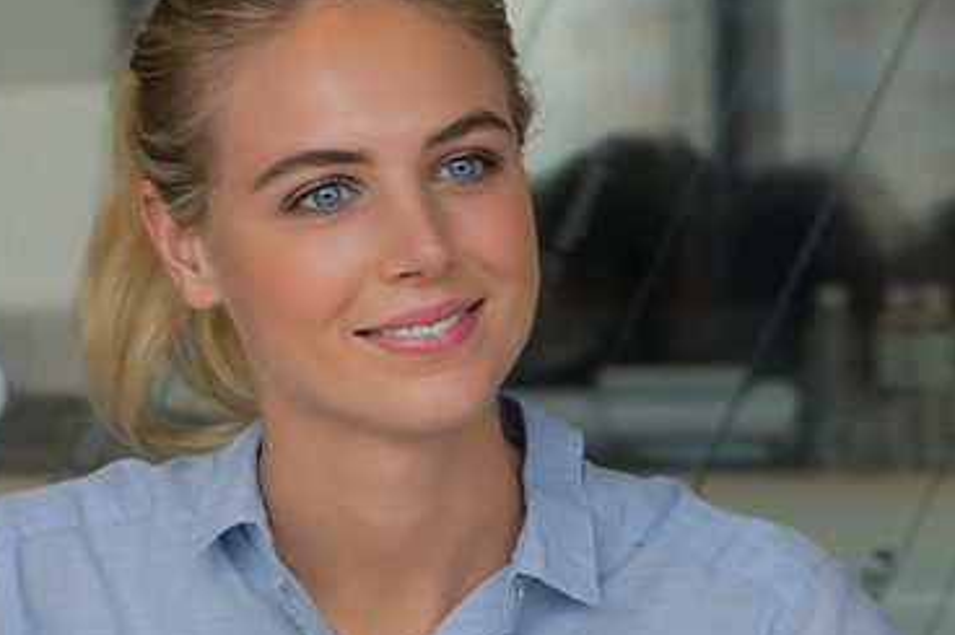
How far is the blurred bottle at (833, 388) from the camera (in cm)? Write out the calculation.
Edges: (830, 284), (834, 470)
True span ≈ 20.8 cm
Span in pixels = sqrt((834 - 830)^2 + (470 - 284)^2) = 186 px
Focal length ≈ 3460 px
Depth = focal length * true span / span in pixels = 3460 * 20.8 / 186 = 386.9 cm
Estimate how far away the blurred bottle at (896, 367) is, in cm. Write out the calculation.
Edges: (892, 287), (897, 469)
True span ≈ 20.5 cm
Span in pixels = sqrt((897 - 892)^2 + (469 - 287)^2) = 182 px
Depth = focal length * true span / span in pixels = 3460 * 20.5 / 182 = 389.7 cm
